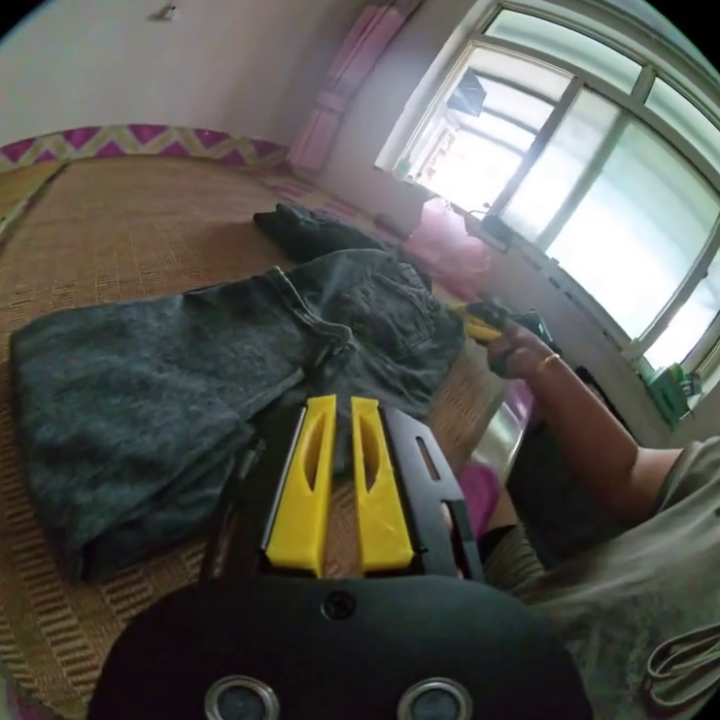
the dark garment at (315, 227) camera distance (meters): 0.74
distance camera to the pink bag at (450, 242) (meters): 1.32
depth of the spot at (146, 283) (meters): 0.40
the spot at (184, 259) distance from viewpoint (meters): 0.50
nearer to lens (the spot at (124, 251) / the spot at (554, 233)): spot at (124, 251)
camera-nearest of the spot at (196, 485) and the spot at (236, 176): spot at (196, 485)
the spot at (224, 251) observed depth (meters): 0.60
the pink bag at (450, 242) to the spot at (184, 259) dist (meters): 1.23
